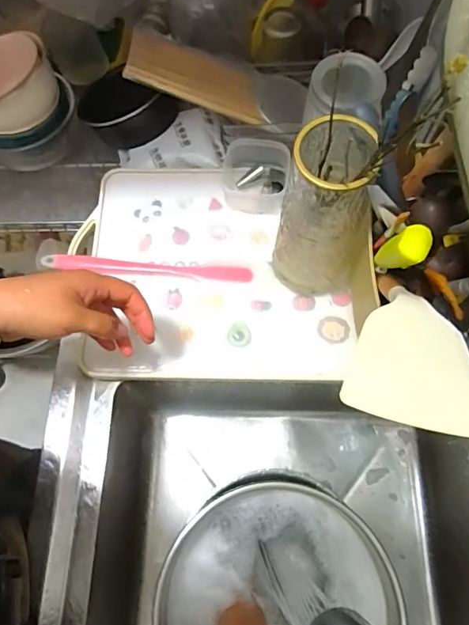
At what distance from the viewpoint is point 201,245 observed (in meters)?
0.561

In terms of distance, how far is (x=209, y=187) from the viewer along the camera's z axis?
0.581 metres

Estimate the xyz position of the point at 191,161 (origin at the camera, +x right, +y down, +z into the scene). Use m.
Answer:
(-0.056, -0.197, 0.597)

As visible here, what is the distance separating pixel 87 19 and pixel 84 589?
26.49 inches

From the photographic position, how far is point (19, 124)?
0.574 metres

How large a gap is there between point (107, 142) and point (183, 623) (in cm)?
60.5

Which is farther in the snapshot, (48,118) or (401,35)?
(48,118)

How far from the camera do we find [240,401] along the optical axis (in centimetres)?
68.6

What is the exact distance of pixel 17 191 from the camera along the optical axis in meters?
0.639

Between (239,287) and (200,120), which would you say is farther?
(200,120)

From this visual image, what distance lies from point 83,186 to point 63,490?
395 mm

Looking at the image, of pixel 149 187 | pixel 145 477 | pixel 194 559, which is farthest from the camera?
pixel 145 477

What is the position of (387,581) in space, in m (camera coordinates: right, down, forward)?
(0.150, 0.262, 0.451)

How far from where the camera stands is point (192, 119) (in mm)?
626

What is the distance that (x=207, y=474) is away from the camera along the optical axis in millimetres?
697

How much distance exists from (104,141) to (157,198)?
153mm

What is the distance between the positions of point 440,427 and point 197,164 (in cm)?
46.6

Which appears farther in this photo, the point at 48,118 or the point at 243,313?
the point at 48,118

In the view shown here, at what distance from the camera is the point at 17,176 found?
647mm

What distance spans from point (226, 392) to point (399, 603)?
12.79 inches

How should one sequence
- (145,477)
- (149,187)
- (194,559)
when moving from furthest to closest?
(145,477)
(149,187)
(194,559)

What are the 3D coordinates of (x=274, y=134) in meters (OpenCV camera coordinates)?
(0.048, -0.213, 0.546)

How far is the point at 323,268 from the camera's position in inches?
18.50
